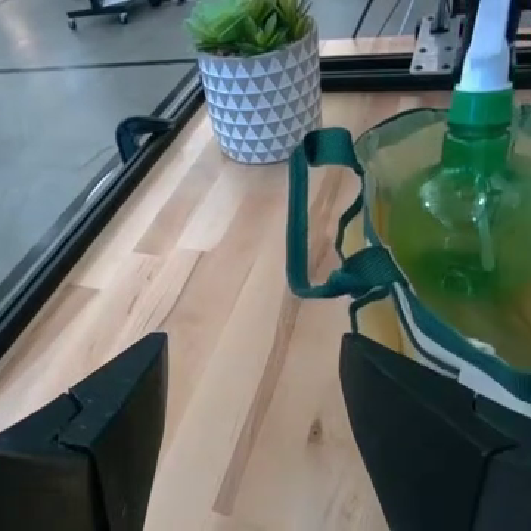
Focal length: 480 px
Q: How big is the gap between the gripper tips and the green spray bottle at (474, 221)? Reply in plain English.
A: 21.4 centimeters away.
